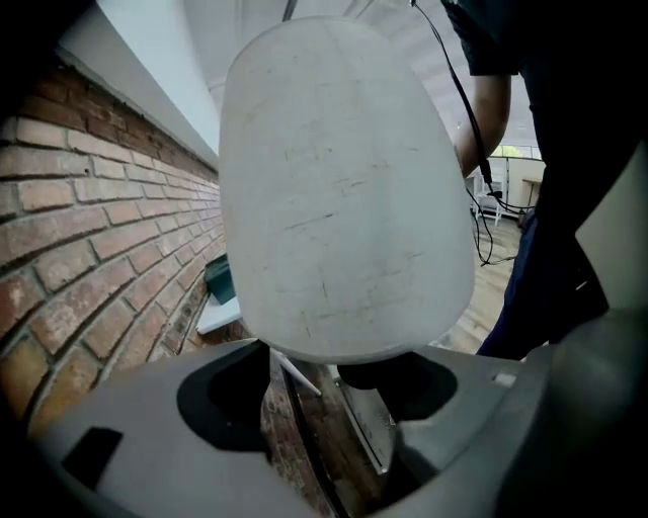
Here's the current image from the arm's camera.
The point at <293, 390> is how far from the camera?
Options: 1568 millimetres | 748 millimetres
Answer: 748 millimetres
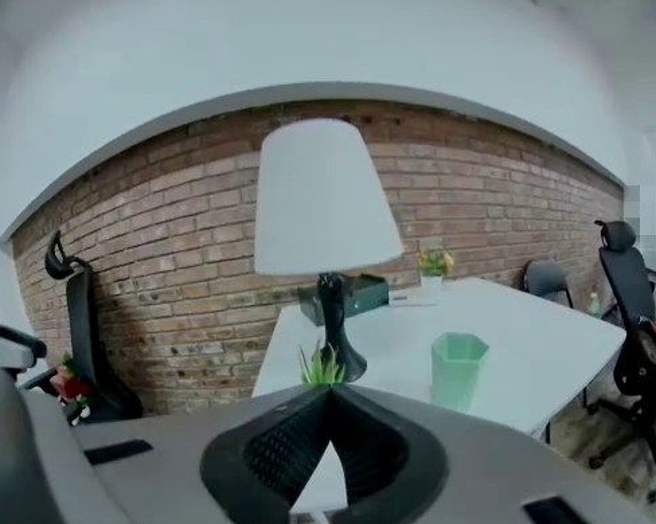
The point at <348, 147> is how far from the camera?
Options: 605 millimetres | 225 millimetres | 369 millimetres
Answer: 225 millimetres
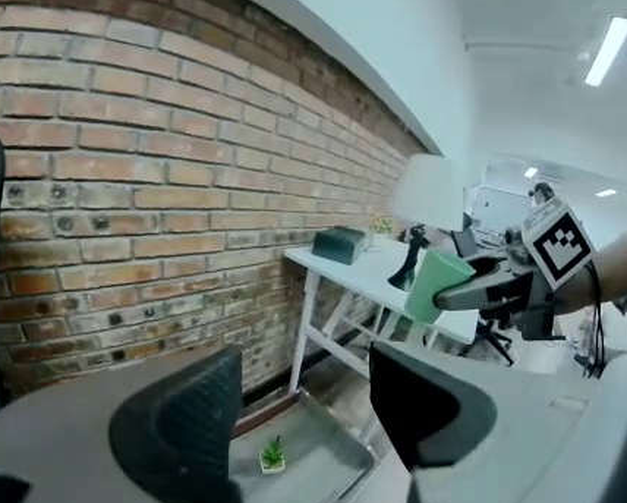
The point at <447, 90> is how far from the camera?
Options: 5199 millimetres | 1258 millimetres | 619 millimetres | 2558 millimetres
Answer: 1258 millimetres
